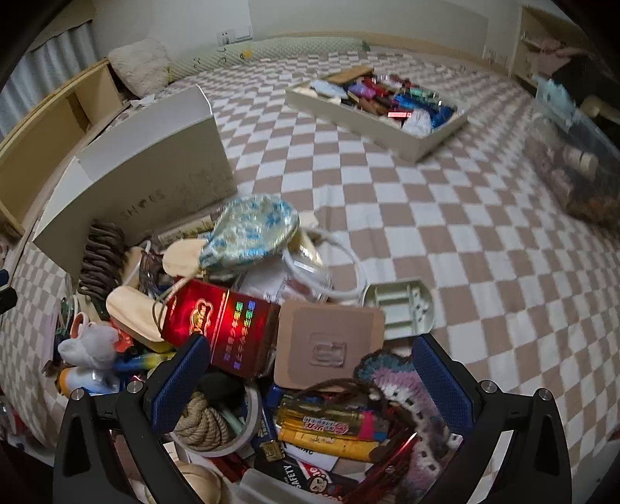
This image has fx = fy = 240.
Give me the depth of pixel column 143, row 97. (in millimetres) 608 mm.
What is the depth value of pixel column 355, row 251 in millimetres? 233 mm.
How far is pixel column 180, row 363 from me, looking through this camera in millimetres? 79 mm.
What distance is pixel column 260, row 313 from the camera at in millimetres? 149 mm.
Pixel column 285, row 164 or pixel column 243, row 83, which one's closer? Pixel column 285, row 164.
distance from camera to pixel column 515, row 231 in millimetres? 231 mm.
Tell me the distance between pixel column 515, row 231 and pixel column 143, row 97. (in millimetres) 1222 mm.
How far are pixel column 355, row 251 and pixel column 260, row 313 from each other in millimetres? 121 mm.
